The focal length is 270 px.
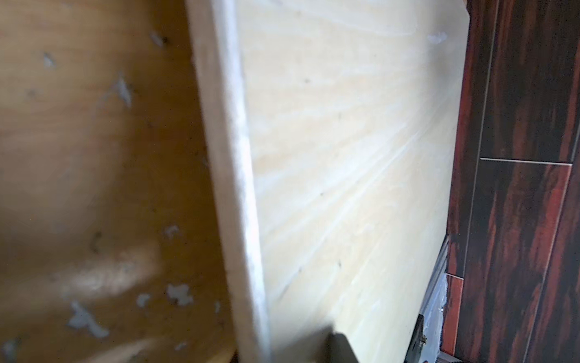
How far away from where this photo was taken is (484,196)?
0.485 metres

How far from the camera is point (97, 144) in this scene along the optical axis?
2.42 inches

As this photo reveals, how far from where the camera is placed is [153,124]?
0.069 m

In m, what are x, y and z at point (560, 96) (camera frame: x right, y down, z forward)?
(0.382, -0.112, 0.396)

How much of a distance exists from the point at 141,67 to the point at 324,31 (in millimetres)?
44

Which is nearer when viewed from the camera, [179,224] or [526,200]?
[179,224]

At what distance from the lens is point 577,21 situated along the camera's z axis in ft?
1.213

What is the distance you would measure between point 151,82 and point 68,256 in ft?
0.137

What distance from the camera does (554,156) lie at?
41.8cm

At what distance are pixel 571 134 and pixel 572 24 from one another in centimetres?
13.7

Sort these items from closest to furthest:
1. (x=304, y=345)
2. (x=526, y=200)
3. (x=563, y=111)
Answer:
(x=304, y=345) → (x=563, y=111) → (x=526, y=200)

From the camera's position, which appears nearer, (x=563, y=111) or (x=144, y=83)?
(x=144, y=83)

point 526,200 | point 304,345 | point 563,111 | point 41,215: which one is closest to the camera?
point 41,215

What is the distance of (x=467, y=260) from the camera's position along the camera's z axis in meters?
0.532

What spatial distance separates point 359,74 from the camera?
0.080m

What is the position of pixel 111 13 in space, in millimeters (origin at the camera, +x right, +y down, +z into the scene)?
(-39, -34, 61)

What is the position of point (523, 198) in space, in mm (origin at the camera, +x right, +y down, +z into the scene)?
(383, 26, 453)

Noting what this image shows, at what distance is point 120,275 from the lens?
0.221ft

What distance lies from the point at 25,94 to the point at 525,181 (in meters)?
0.582

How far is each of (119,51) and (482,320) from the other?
0.715 m

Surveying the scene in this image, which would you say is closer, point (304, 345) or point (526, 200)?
point (304, 345)

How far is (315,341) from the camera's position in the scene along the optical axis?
3.26 inches

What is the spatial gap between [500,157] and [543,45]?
15.5 cm
